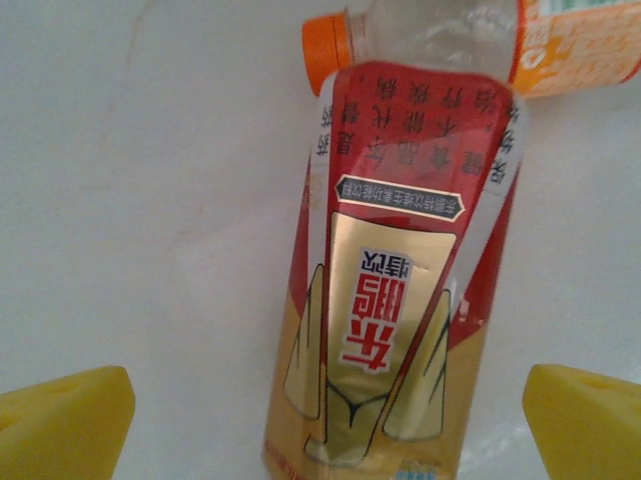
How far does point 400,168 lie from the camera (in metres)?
0.111

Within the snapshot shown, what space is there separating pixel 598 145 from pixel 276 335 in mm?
161

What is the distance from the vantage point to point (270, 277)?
0.180 m

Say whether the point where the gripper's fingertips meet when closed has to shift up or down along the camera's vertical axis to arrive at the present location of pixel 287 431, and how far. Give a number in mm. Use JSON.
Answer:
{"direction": "down", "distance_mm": 24}

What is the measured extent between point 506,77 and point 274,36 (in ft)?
0.355

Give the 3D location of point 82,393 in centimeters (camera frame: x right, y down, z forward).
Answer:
(-4.7, 3.1, 7.7)

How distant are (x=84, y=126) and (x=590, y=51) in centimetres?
21.9

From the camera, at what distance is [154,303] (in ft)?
0.615

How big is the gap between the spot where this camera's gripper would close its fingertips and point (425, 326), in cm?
3.4

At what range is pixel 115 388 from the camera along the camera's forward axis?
8.8cm

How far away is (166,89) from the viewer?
0.630 ft

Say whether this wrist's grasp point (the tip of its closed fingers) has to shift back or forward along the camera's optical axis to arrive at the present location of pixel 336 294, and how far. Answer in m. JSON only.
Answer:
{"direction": "forward", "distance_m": 0.019}

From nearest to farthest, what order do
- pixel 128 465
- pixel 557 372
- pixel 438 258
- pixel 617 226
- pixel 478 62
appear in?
pixel 557 372, pixel 438 258, pixel 478 62, pixel 617 226, pixel 128 465

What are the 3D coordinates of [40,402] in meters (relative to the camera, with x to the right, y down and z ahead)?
(-0.052, 0.030, 0.073)

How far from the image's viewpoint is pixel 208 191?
186mm

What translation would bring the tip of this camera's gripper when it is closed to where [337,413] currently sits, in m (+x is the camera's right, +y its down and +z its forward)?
(0.003, 0.015, 0.019)

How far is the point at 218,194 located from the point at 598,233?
166mm

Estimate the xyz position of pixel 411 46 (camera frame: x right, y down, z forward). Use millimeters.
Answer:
(32, -70, 141)

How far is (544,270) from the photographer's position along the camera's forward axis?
165 mm

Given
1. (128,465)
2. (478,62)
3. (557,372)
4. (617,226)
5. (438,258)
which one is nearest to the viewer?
(557,372)

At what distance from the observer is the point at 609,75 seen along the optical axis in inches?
5.22

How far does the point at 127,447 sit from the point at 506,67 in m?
0.227

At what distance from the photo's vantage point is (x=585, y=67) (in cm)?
12.9

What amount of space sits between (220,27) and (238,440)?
19.5 centimetres

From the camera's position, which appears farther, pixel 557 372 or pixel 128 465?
pixel 128 465

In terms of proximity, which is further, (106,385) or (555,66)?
(555,66)
